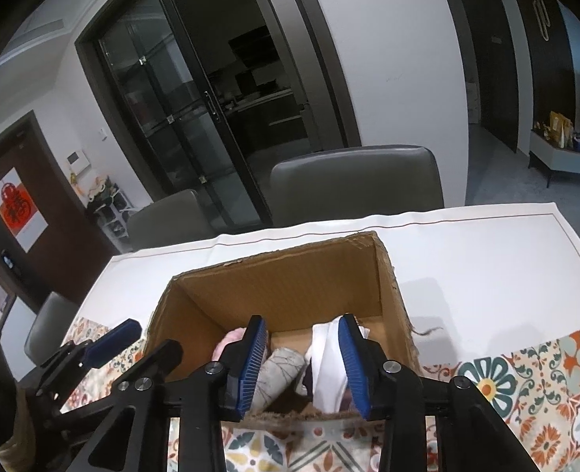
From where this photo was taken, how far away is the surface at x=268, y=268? 9.3 in
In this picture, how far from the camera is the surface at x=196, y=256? 22.2 in
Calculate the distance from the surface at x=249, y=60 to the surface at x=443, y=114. 117.1 in
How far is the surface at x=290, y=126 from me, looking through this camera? 118.2 in
